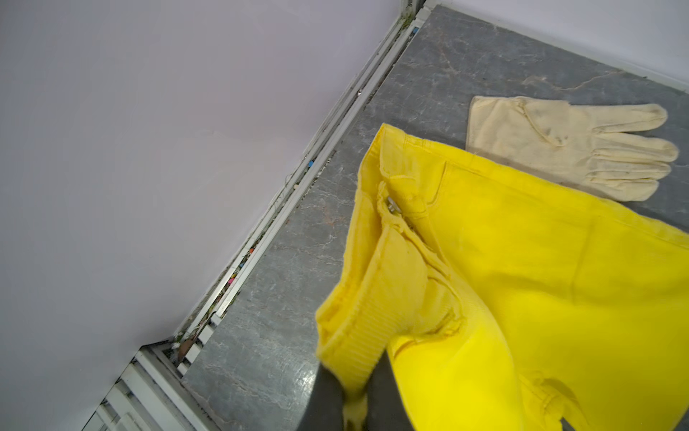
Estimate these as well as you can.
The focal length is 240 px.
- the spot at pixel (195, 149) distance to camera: 27.2cm
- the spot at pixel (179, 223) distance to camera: 30.1cm
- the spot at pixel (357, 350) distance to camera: 7.3cm
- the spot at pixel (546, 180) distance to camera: 32.7cm
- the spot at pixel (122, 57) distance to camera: 19.0cm
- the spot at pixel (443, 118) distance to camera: 37.9cm
